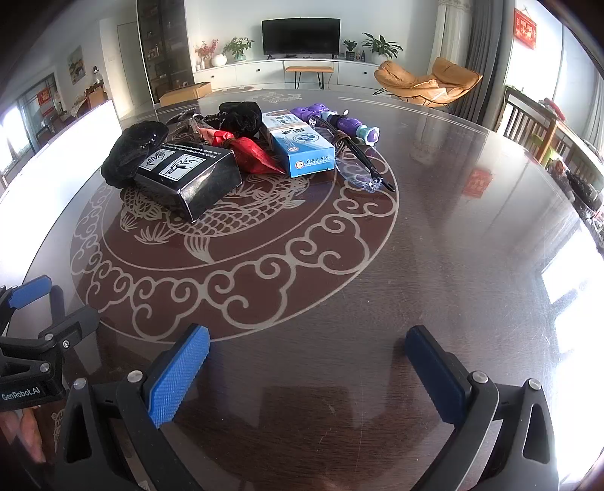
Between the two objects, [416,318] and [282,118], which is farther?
[282,118]

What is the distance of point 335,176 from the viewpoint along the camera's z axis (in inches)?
7.75

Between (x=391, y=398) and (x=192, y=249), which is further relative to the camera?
(x=192, y=249)

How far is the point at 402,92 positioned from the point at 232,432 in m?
1.942

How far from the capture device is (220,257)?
145 millimetres

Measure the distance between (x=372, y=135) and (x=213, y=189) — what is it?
6.96 inches

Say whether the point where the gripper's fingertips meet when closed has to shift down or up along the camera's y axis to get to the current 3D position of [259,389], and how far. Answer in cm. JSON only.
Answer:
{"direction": "down", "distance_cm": 2.6}

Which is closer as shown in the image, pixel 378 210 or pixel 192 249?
pixel 192 249

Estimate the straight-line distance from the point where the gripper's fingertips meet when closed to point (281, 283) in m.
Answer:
0.027

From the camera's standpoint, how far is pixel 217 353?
109 millimetres

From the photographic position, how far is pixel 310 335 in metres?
0.115

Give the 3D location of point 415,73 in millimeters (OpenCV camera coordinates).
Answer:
(1241, -2100, 1770)

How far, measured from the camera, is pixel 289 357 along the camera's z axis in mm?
109

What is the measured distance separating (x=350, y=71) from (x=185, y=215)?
267.8 centimetres

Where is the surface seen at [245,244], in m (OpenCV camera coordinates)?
(-0.039, -0.010, 0.151)

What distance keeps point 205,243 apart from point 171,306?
0.050 meters

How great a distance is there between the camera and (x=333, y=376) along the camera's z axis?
0.338 ft

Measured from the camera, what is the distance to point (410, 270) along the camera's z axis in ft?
0.454

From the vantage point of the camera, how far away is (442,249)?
0.487 ft

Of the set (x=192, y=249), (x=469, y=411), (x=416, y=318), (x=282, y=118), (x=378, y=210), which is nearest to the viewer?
(x=469, y=411)

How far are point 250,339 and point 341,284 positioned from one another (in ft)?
0.195

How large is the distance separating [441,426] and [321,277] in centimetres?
11.2

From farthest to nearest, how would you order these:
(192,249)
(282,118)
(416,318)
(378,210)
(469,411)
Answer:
(282,118), (378,210), (192,249), (416,318), (469,411)

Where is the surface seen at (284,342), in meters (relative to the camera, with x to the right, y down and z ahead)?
(-0.011, 0.042, 0.113)

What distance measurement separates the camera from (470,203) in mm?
183

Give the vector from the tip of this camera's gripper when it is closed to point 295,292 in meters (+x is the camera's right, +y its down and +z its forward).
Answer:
(-0.007, -0.018, 0.001)

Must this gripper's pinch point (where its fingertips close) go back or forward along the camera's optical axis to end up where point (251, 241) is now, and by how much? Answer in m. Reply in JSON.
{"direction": "forward", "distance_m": 0.023}
